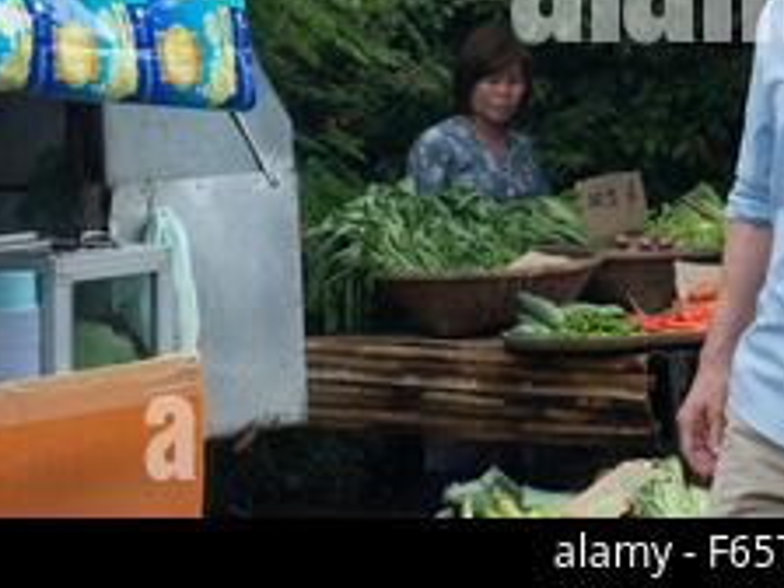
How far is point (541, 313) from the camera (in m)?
7.258
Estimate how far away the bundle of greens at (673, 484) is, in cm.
625.0
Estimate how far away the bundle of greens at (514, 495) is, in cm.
645.7
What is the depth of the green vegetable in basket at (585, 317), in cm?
720.7
